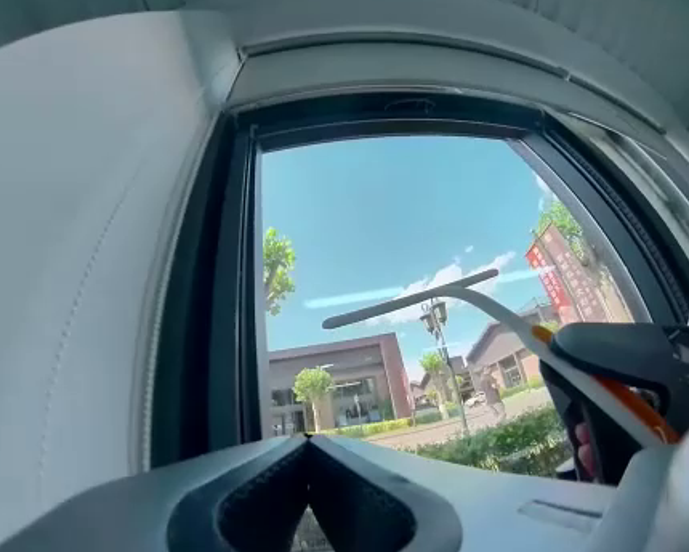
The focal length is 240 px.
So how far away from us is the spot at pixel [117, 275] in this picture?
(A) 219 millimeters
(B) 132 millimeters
(B)
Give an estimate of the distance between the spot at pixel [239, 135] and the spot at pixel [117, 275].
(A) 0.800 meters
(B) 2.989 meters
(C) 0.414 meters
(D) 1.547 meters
(C)
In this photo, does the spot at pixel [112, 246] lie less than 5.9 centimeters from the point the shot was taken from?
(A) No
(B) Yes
(A)
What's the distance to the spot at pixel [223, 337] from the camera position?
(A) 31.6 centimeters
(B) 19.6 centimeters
(B)
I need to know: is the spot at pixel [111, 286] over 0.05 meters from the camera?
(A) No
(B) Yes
(B)
